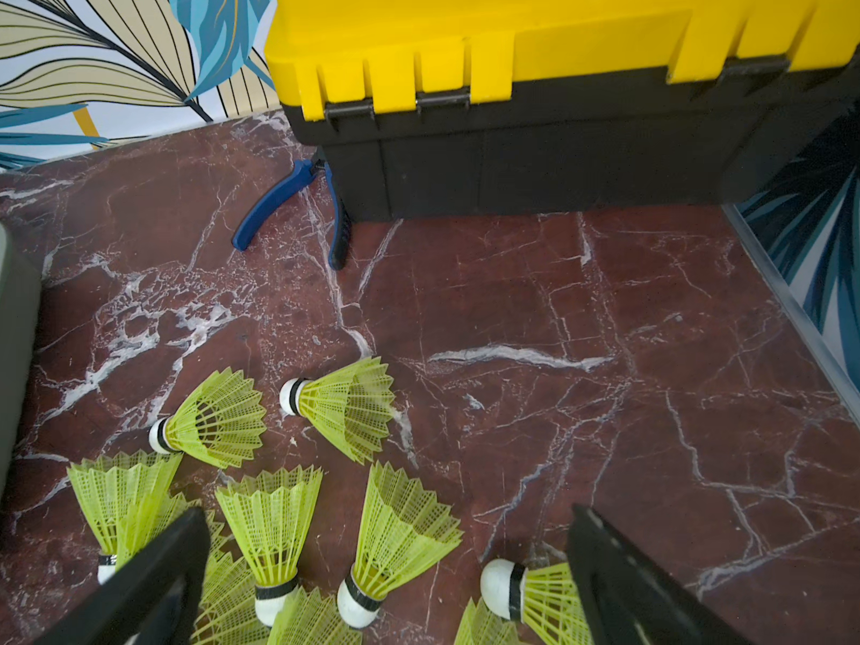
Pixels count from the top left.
**Question:** A person stands in front of the camera, facing it. Which of their hands, left or right, is nearer to the neon yellow shuttlecock located at (213, 428)?
**Answer:** right

**Question:** If the camera image were accidentally flipped horizontally twice, which side of the gripper would the neon yellow-green shuttlecock located at (310, 623) be on, left or right?
**Answer:** left

